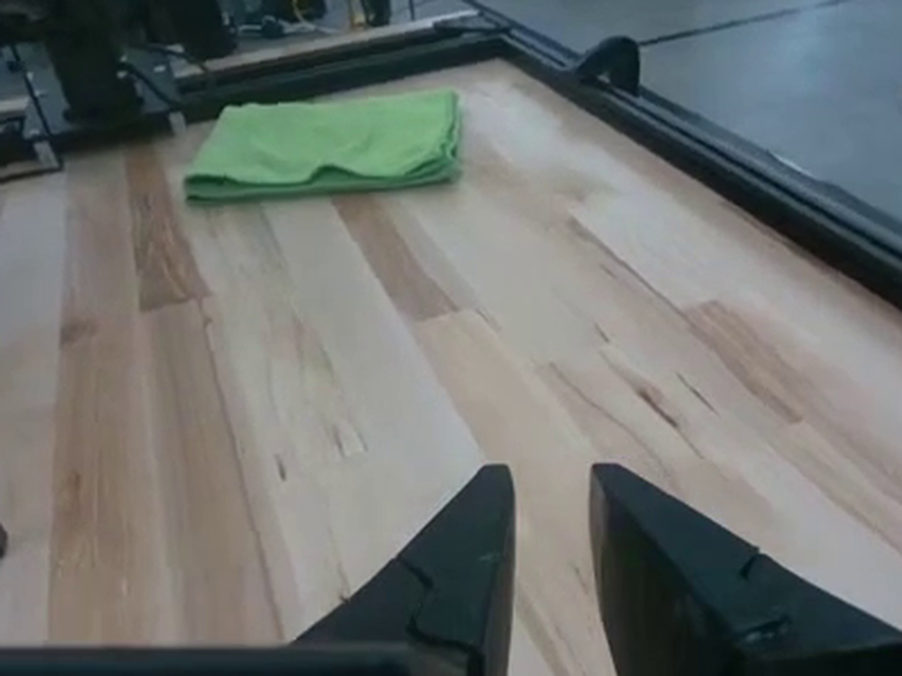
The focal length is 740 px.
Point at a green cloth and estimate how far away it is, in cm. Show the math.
Position in the image: (292, 148)
Opposite edges: (195, 156), (457, 136)
Apparent size = √((457 − 195)² + (156 − 136)²) = 263 px
Real size ≈ 19.3 cm
Distance = focal length × real size ÷ apparent size = 740 × 19.3 ÷ 263 = 54.3 cm
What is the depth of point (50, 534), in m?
0.296
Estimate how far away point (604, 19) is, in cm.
367.0
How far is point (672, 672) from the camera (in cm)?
7.2
